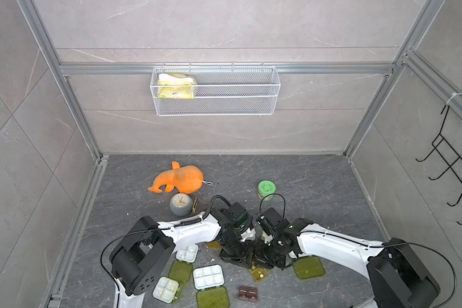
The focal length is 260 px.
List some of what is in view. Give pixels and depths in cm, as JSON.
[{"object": "orange whale toy", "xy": [189, 179], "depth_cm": 103.0}, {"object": "dark red small pillbox", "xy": [247, 292], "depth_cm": 83.7}, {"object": "front left small pillbox", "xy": [165, 288], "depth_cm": 83.3}, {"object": "front green six-cell pillbox", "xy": [213, 296], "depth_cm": 83.5}]
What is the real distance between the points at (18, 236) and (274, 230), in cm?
74.4
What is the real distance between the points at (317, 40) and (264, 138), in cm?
44.7
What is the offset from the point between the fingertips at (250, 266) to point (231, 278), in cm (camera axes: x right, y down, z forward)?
-6.1, 4.5, 1.9
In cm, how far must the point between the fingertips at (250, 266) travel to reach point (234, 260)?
8.8
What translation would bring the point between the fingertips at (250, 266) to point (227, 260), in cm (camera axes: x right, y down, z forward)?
-7.7, -3.4, -4.1
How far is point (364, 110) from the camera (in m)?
1.091
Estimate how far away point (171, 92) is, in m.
0.879
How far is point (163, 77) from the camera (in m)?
0.874
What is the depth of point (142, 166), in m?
1.188
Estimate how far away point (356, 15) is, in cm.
81.9
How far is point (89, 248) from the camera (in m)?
0.947
